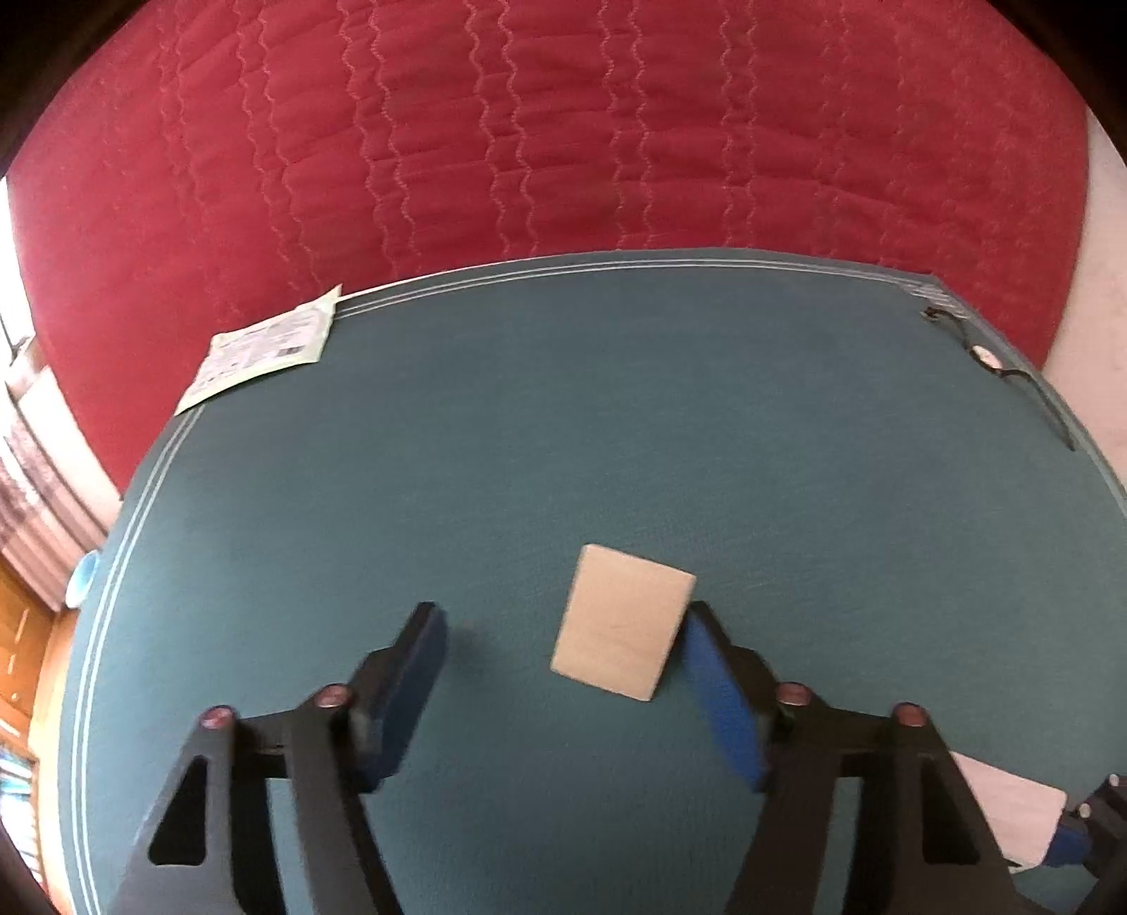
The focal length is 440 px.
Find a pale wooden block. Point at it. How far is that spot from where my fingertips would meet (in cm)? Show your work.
Where the fingertips would meet: pixel (565, 608), depth ≈ 13.1 cm
Pale wooden block: pixel (627, 604), depth ≈ 11.0 cm
Ahead = object depth - fingertip depth = 11.0 - 13.1 = -2.1 cm
Right of the fingertips ≈ 1.6 cm
Down from the fingertips ≈ -0.6 cm
Total distance = √(ahead² + right² + down²) = √((-2.1)² + 1.6² + (-0.6)²) = 2.7 cm
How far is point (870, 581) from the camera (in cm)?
12.6
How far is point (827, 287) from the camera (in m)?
0.277
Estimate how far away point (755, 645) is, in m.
0.119
